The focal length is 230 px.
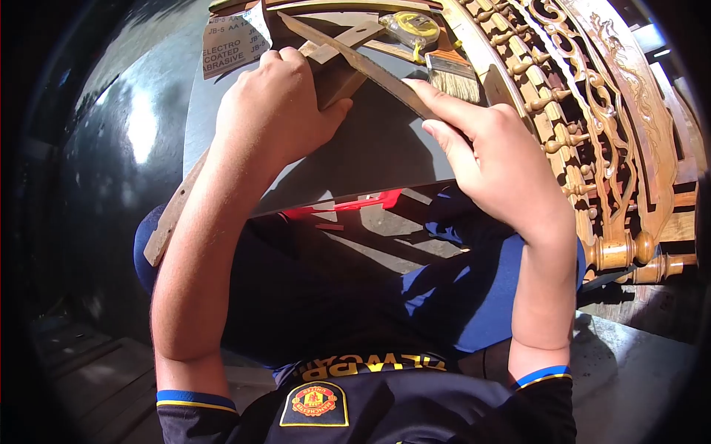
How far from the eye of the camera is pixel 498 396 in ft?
0.56

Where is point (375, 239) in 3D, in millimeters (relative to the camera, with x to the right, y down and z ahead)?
(28, 38, 696)

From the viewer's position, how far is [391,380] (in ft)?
0.69

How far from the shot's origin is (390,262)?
2.288ft

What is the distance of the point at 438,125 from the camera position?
0.537ft

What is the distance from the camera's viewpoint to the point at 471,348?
1.119 feet

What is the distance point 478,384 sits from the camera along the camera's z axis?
0.19 metres

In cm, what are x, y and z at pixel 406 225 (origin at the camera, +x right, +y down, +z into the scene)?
(12.6, -0.4, 70.6)

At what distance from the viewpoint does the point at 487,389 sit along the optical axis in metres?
0.18

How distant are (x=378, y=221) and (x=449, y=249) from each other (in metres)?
0.25

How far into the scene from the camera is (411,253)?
0.70 m

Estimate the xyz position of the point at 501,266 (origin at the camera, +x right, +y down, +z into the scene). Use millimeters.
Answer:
(212, 61, 306)

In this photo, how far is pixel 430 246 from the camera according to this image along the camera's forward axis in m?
0.70
